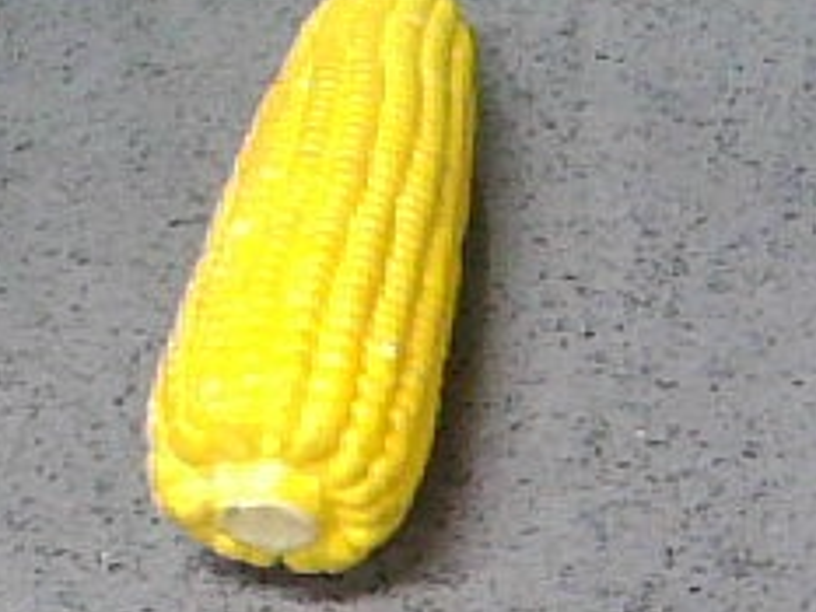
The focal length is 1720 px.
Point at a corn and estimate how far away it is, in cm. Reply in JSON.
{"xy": [295, 403], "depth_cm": 29.7}
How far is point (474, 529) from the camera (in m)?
0.334
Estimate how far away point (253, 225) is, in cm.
32.5
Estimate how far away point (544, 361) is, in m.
0.364
